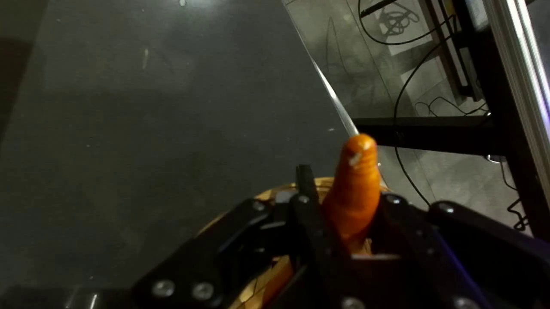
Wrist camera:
1. How far away does pixel column 201, row 89 sit from the point where this was shot? Tell me briefly.
The distance between the lens and pixel column 201, row 89 is 23 centimeters.
2. How far away does pixel column 380, row 249 sit from the point where this was shot? Tell me briefly.
The distance between the lens and pixel column 380, row 249 is 13 centimeters.
3. How far away does pixel column 193, row 154 sit from the point where this was shot? Tell me briefly.
The distance between the lens and pixel column 193, row 154 is 23 centimeters.
4. How far away does pixel column 73, row 43 sit from the point where this was shot? Tell me briefly.
The distance between the lens and pixel column 73, row 43 is 20 centimeters.
5. How far away does pixel column 446, row 210 sit from the point where this was shot? Tell me briefly.
The distance between the lens and pixel column 446, row 210 is 12 centimeters.
6. How far away does pixel column 439, row 14 sit from the point where this was shot? Tell me briefly.
The distance between the lens and pixel column 439, row 14 is 142 centimeters.
7. distance from camera to pixel column 292, row 175? Tell me briefly.
The z-distance from the camera to pixel column 292, row 175 is 26 centimeters.
8. Please give distance of pixel column 446, row 210 from pixel column 73, row 43. Tell me briefly.
The estimated distance from pixel column 73, row 43 to pixel column 446, row 210 is 23 centimeters.
